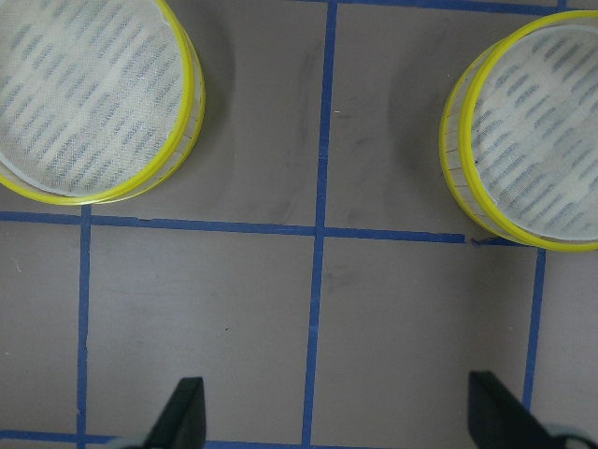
sensor-to-point at (x=149, y=57) distance: 41 cm
sensor-to-point at (x=426, y=95) distance: 44 cm
sensor-to-point at (x=428, y=434) distance: 47 cm
